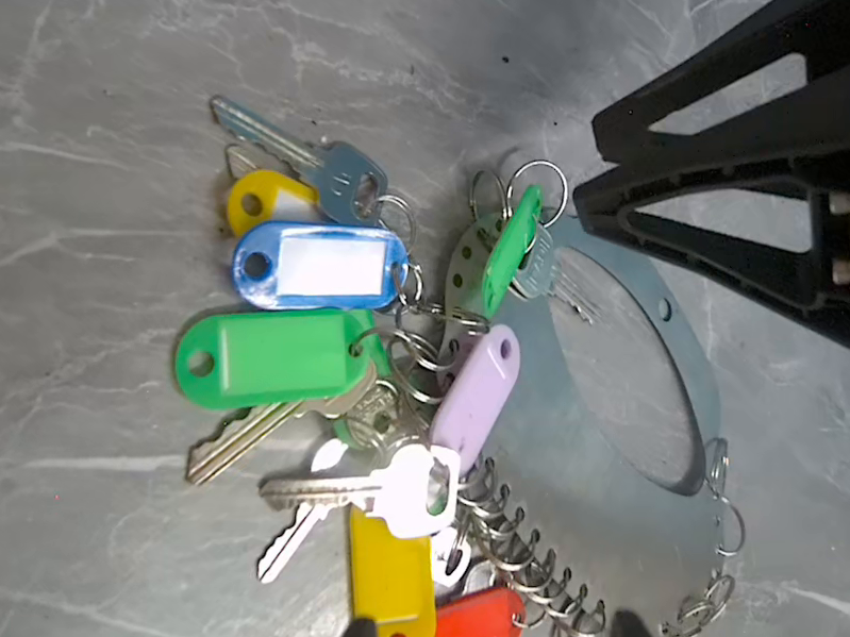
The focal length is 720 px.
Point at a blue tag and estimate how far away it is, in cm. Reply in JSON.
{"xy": [298, 266], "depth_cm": 18.6}
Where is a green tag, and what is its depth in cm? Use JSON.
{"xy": [248, 358], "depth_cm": 17.9}
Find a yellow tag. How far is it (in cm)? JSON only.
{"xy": [269, 195], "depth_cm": 19.0}
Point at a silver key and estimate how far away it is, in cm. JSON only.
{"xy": [347, 182], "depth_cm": 21.0}
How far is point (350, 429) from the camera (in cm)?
20.2
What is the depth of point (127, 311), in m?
0.171
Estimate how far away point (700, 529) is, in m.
0.298
